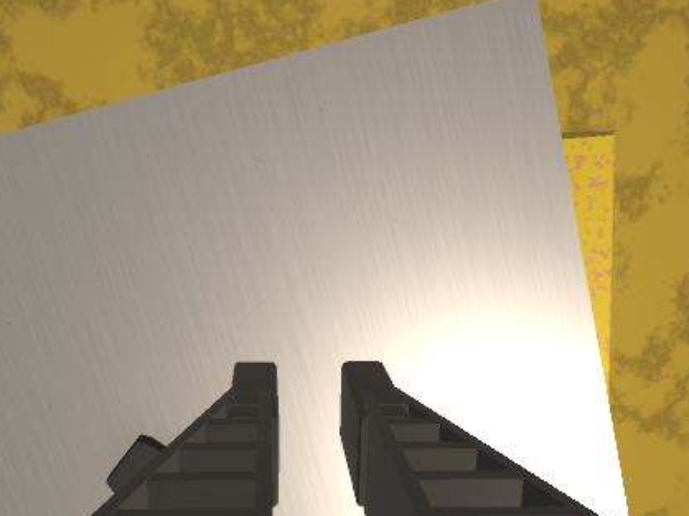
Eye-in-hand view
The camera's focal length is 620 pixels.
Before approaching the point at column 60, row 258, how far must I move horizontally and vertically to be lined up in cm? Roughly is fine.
left: 11 cm / up: 0 cm

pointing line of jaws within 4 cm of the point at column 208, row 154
no

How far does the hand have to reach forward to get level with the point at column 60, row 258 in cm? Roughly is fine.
roughly 16 cm

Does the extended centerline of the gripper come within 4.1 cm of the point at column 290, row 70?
no

